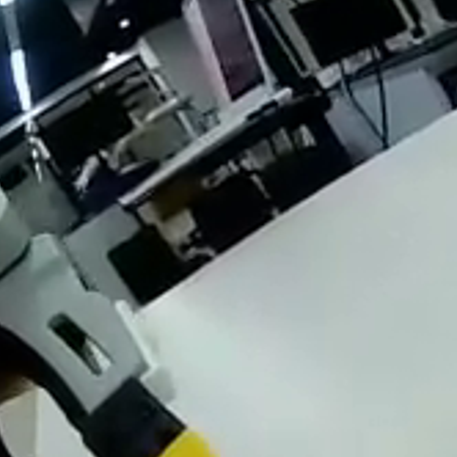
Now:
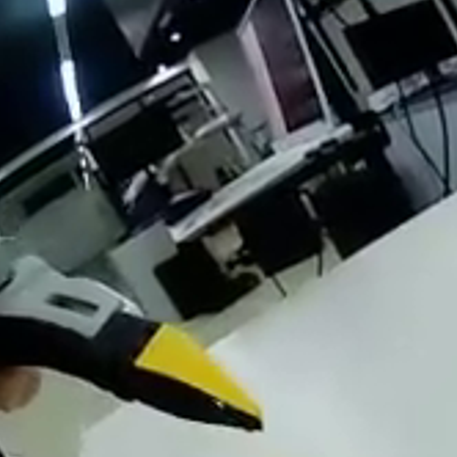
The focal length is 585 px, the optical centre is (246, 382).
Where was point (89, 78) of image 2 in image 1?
[39, 67]
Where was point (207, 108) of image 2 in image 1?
[157, 93]
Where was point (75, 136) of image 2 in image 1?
[26, 126]
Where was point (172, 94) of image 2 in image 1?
[122, 81]
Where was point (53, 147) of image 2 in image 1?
[5, 138]
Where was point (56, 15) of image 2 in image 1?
[6, 4]
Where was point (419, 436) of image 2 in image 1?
[348, 338]
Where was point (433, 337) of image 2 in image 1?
[364, 262]
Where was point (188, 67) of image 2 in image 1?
[138, 53]
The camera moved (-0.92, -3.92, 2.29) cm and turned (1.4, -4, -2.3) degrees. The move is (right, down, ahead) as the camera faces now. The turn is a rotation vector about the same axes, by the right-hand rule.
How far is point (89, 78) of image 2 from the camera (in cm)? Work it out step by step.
In image 1: (39, 67)
Lens distortion: too large to triangulate
Depth by eye ~ 411.4 cm
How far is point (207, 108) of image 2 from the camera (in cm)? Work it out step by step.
In image 1: (157, 93)
Lens distortion: too large to triangulate
Depth by eye ~ 404.0 cm
